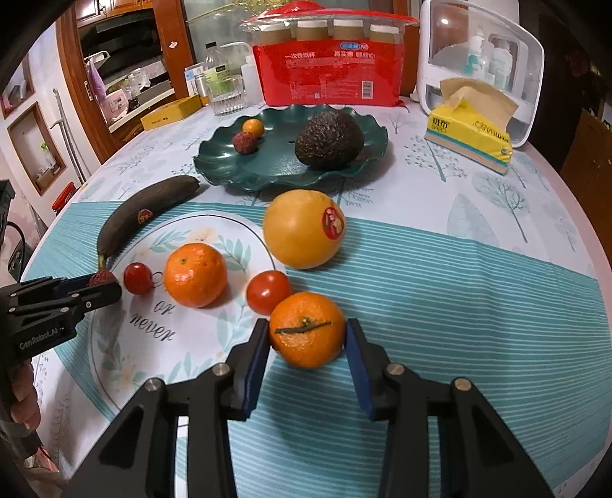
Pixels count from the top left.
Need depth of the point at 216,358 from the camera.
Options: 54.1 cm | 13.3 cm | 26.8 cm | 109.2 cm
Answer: 13.3 cm
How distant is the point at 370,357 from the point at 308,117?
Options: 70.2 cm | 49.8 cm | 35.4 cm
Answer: 35.4 cm
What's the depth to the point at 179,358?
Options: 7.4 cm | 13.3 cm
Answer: 13.3 cm
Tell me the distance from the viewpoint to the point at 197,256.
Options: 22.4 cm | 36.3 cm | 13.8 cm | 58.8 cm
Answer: 13.8 cm
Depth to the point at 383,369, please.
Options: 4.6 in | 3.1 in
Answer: 3.1 in
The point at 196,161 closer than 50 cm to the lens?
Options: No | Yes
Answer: Yes
